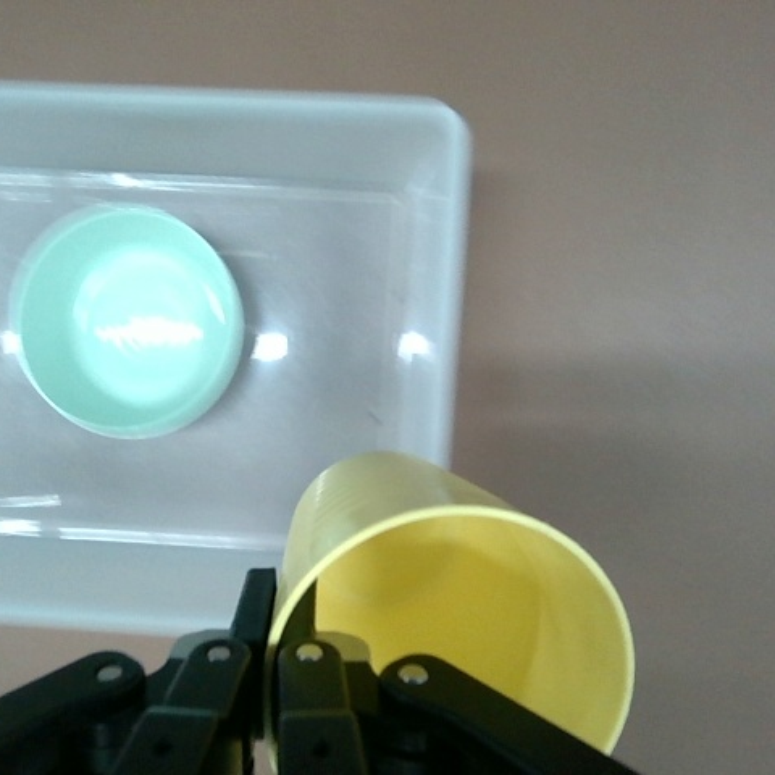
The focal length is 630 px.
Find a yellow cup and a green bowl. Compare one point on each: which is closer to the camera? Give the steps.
Yellow cup: pixel (422, 564), depth ~ 19.7 cm
Green bowl: pixel (125, 299), depth ~ 37.0 cm
Comparison: 19.7 < 37.0
Closer to the camera: yellow cup
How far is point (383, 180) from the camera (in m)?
0.34
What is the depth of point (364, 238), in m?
0.36
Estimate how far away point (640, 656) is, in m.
0.38
